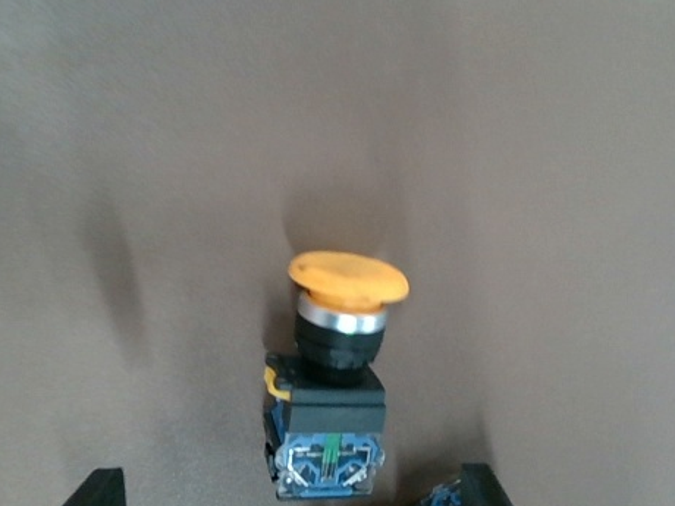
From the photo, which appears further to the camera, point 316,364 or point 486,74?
point 486,74

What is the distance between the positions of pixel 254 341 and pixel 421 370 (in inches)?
2.59

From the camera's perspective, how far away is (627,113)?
22.3 centimetres

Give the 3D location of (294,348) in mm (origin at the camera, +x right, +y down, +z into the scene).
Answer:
(-15, 34, 202)

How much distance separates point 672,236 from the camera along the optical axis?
0.240 metres

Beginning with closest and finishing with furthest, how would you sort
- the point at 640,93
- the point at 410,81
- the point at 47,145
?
the point at 47,145
the point at 410,81
the point at 640,93

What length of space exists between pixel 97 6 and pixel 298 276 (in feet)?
0.325

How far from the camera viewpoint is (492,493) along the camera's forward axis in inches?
5.13

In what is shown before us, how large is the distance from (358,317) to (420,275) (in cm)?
4.6

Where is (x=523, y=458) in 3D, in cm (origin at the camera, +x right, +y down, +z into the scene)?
(7.8, 8.7, 23.7)

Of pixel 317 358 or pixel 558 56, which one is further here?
pixel 558 56

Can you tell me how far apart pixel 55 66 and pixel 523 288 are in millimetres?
179

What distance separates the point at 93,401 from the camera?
184mm

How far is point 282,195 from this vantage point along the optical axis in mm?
191

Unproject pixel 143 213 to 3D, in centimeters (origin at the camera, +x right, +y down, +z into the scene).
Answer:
(-6.1, -1.2, 17.9)

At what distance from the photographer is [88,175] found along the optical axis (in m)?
0.173

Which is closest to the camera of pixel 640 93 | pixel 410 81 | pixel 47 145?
pixel 47 145

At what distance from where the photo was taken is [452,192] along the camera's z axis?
8.17 inches

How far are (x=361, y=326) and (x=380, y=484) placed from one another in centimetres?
8.4

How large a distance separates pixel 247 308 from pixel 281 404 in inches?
1.34

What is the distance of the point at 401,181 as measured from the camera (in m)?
0.201

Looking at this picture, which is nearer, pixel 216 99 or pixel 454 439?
pixel 216 99

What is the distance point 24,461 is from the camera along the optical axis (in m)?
0.181
